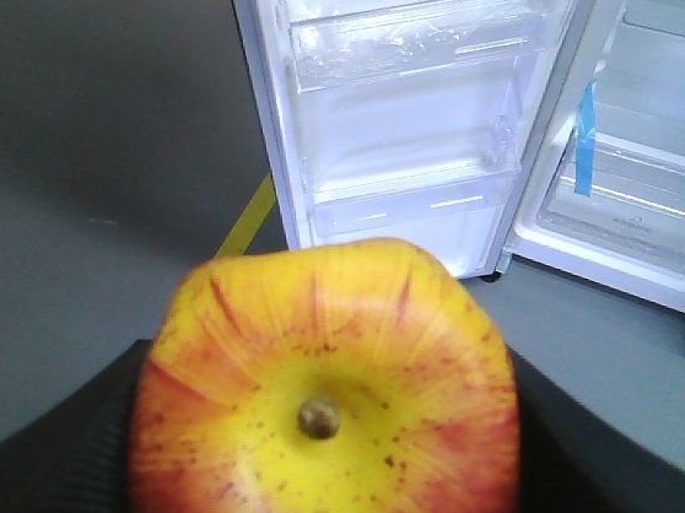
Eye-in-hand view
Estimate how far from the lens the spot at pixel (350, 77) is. 59.3 centimeters
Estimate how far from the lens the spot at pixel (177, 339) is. 9.7 centimeters
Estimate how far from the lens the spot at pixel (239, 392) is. 9.6 centimeters
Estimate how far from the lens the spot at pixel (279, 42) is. 59.6 centimeters
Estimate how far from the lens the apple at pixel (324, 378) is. 9.8 centimeters
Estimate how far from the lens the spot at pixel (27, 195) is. 141.0 centimeters
